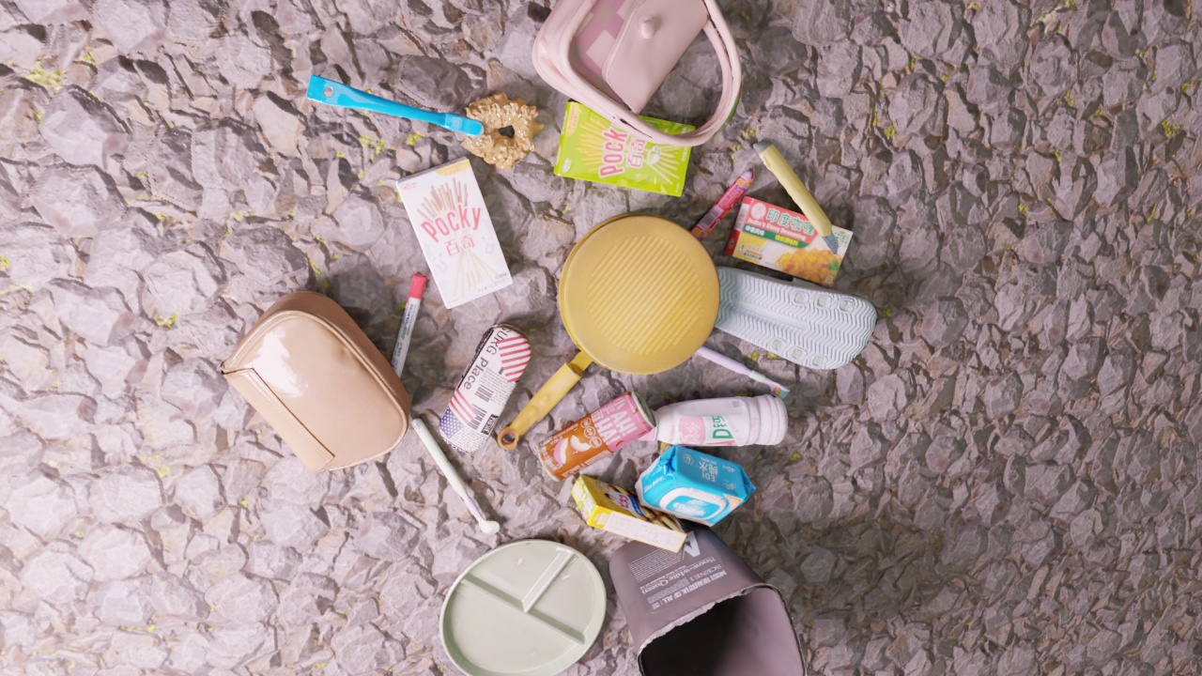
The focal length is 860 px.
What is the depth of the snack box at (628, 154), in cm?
101.1
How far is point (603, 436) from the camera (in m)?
1.056
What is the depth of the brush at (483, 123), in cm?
92.7
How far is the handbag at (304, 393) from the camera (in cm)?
96.8
